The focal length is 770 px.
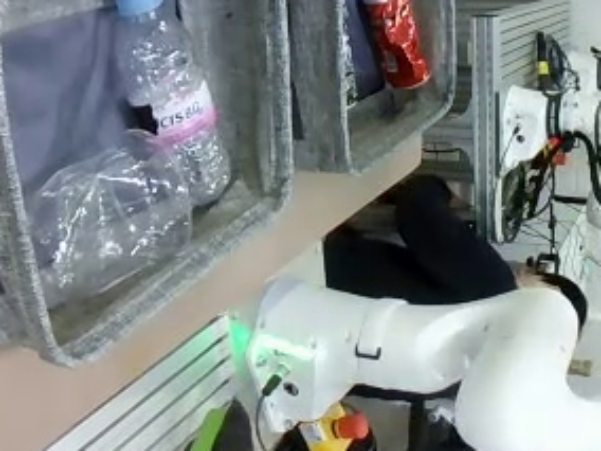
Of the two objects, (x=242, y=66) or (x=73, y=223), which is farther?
(x=242, y=66)

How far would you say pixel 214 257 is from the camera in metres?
0.55

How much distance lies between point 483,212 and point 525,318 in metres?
1.12

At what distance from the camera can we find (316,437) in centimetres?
107.8

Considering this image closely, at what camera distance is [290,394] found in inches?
39.90

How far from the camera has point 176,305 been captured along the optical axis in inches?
25.18

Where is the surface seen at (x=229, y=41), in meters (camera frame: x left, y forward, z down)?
(0.060, 0.612, -0.149)

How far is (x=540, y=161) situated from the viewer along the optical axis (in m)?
2.10

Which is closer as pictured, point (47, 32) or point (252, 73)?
point (47, 32)

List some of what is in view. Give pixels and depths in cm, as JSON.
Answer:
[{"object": "red can", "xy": [394, 37], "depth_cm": 84.6}, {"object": "bottle", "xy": [164, 89], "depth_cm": 52.5}]

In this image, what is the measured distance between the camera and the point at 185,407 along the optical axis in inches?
35.50

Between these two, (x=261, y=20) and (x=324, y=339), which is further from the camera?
(x=324, y=339)

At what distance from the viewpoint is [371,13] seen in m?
0.84

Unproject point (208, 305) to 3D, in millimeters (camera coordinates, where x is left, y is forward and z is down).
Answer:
(82, 675, 71)

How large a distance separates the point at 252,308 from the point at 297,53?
16.03 inches

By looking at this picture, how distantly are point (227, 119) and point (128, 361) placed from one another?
213 mm

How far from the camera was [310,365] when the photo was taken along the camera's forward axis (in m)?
0.96

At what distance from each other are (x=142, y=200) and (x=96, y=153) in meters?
0.05
